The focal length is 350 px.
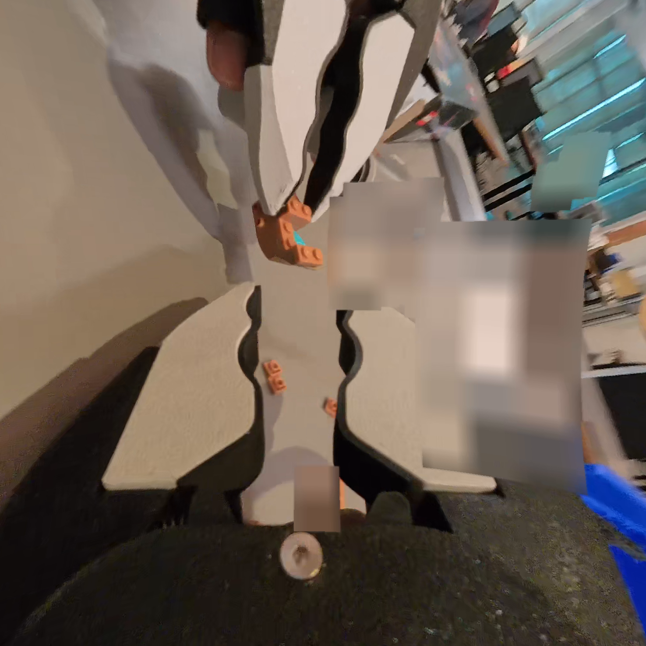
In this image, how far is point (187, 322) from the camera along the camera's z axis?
0.101 m

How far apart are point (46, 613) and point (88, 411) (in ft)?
0.124

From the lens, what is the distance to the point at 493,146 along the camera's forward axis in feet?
7.608

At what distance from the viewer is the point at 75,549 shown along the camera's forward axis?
52mm

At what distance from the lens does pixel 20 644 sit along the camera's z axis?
40 mm

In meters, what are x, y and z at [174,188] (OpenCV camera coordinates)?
(-0.075, -0.068, 0.170)

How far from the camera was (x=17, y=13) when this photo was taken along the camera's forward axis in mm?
136

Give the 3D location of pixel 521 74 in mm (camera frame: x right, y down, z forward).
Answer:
(1775, -2266, 3260)

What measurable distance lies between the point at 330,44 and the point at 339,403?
0.443 feet

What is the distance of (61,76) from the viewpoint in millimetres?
142

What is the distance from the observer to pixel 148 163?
0.535 feet

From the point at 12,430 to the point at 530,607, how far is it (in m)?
0.130

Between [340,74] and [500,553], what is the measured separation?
17.4 centimetres

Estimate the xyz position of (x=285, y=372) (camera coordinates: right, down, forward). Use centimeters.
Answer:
(-2.1, 2.6, 18.9)

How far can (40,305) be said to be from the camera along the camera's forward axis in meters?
0.113

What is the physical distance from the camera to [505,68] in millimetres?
4002
